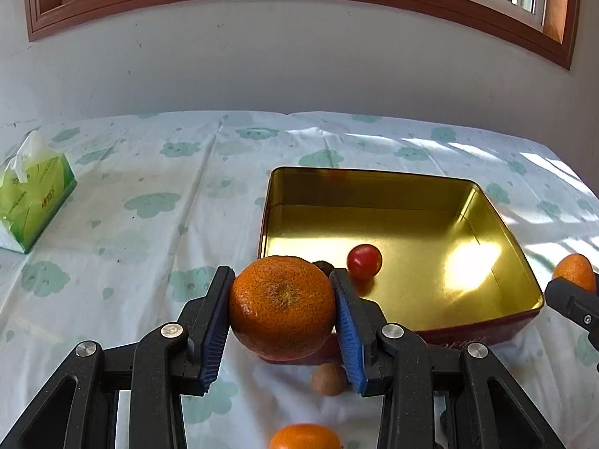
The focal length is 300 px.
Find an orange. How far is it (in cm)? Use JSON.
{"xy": [281, 306], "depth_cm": 9.3}
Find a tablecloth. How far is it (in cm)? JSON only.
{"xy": [136, 228], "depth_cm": 28.4}
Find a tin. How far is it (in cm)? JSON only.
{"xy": [394, 182], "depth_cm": 29.7}
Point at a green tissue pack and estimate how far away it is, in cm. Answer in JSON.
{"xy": [27, 206], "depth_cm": 24.1}
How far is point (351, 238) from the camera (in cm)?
28.3
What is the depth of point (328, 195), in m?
0.311
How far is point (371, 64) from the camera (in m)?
0.576
